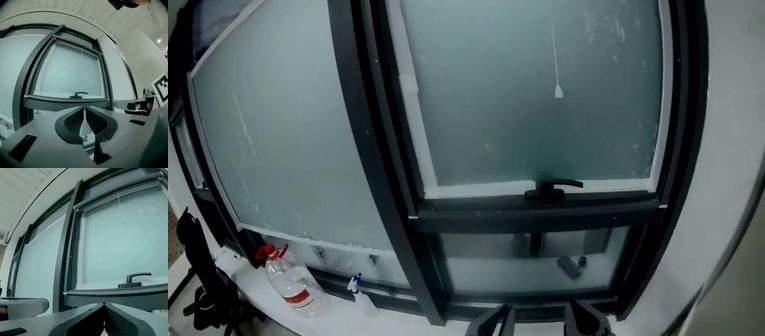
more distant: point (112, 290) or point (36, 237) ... point (36, 237)
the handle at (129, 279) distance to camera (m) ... 0.37
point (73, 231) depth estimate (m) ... 0.74
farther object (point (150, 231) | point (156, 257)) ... point (150, 231)
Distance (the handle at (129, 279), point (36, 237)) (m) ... 1.74
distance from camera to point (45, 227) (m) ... 1.50
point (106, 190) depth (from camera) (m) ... 0.65
